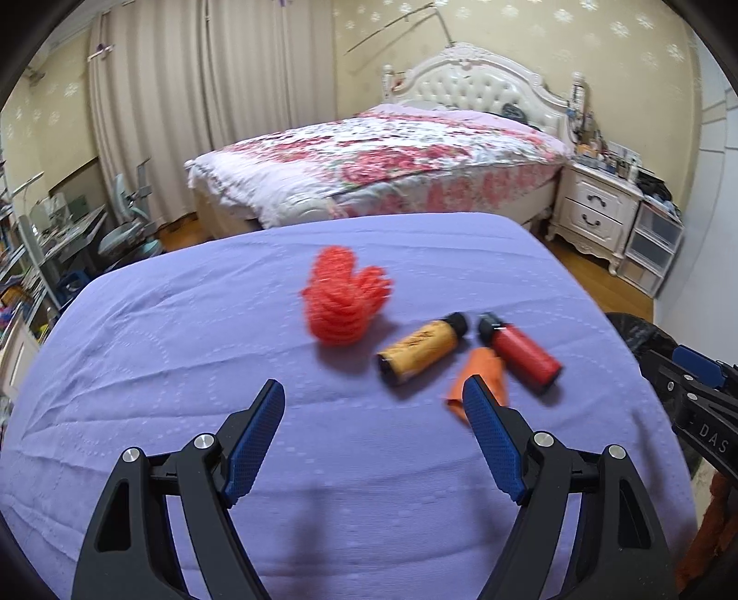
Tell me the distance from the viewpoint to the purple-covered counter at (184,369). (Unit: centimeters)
19.0cm
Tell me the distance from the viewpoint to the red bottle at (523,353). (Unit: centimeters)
16.5cm
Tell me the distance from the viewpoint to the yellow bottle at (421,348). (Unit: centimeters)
17.4cm
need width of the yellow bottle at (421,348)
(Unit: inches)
0.9in
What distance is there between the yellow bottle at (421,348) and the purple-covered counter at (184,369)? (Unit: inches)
7.3in
